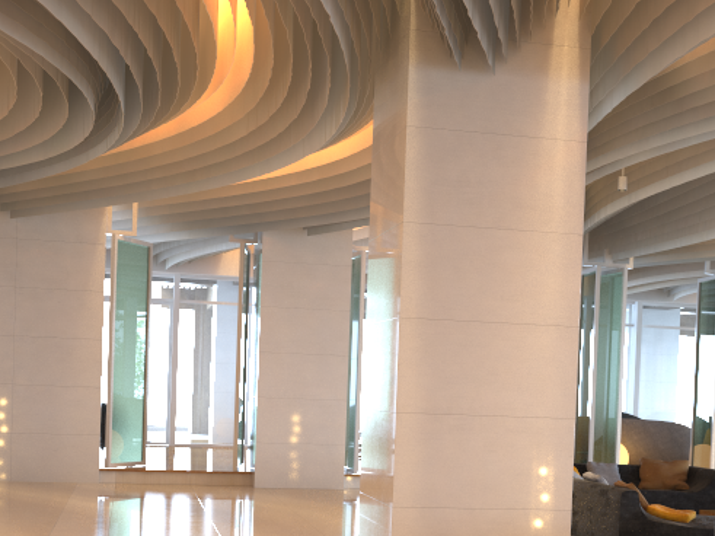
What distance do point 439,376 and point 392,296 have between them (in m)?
0.66

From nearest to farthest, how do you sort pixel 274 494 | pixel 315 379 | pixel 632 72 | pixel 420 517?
pixel 420 517 < pixel 632 72 < pixel 274 494 < pixel 315 379

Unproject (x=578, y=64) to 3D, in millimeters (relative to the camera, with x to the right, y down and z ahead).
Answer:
(1497, -1360, 8874)

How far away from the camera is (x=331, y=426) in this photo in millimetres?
18003

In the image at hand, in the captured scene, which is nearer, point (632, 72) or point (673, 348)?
point (632, 72)

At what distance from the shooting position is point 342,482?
17953 mm

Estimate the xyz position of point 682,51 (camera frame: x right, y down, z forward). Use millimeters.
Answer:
(1979, -1310, 7974)

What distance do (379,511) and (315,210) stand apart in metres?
8.16

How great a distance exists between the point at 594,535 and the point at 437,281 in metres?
4.42

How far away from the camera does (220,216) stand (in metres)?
17.9

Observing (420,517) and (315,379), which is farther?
(315,379)

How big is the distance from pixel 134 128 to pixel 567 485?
5.26 m

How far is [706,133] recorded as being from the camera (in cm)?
1042

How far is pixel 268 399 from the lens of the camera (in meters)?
17.9

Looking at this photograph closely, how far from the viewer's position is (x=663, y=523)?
36.2 feet

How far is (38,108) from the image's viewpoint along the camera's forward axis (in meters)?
11.6

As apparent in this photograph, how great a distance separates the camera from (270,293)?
709 inches

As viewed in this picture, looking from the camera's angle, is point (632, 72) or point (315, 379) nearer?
point (632, 72)

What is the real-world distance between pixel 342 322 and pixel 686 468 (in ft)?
17.1

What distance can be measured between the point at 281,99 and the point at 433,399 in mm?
3573

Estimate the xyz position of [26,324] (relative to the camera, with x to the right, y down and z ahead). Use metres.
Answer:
(-4.41, 0.78, 17.72)

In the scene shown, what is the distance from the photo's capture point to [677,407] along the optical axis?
1064 inches

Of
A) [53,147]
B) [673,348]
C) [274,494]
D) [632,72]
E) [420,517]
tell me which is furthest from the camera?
[673,348]
